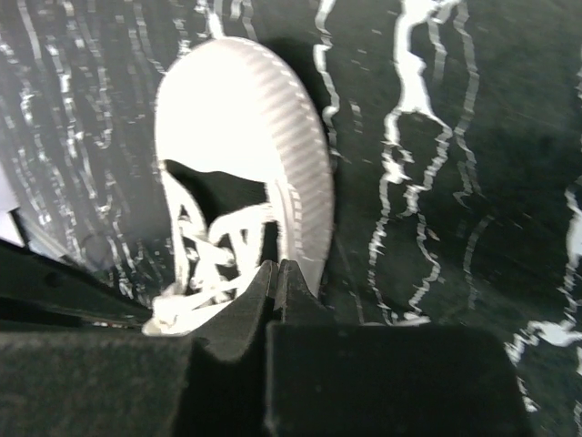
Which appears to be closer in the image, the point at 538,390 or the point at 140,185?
the point at 538,390

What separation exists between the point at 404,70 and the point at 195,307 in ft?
0.453

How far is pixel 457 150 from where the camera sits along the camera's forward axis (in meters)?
0.133

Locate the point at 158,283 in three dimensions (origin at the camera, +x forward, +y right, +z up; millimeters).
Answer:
(375, -125, -62)

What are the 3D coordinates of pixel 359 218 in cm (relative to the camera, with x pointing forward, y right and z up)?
(17.5, 3.1, 0.0)

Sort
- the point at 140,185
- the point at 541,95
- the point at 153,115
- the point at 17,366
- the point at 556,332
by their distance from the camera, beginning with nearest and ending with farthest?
the point at 17,366
the point at 541,95
the point at 556,332
the point at 153,115
the point at 140,185

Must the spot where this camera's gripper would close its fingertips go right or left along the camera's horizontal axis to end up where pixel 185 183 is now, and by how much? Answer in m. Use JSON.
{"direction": "left", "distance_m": 0.045}

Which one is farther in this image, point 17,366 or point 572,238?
point 572,238

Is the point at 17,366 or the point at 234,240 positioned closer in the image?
the point at 17,366

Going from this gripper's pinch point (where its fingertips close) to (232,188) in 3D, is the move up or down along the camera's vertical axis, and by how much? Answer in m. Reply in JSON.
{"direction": "up", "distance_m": 0.031}

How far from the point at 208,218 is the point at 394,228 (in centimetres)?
8.5

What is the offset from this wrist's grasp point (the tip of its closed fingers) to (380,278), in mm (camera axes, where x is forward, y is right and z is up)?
(31, 46, -8)

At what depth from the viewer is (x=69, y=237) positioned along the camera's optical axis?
53.3 cm

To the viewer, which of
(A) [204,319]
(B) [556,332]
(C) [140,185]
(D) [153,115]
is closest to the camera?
(B) [556,332]

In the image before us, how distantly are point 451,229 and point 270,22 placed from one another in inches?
4.42

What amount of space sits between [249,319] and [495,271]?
3.92 inches

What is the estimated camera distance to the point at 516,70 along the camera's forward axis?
0.112 metres

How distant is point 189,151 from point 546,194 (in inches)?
5.32

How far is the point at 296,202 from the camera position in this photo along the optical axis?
159 millimetres

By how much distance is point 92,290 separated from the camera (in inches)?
8.10

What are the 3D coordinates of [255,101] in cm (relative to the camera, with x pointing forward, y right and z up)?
(14.4, -1.3, 4.3)

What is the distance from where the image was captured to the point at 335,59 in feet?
0.498

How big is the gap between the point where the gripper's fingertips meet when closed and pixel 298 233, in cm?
2.2

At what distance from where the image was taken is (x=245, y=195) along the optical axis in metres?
0.157

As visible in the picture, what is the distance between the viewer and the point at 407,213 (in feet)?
0.515

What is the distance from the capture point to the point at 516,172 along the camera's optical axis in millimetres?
123

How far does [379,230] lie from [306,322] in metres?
0.094
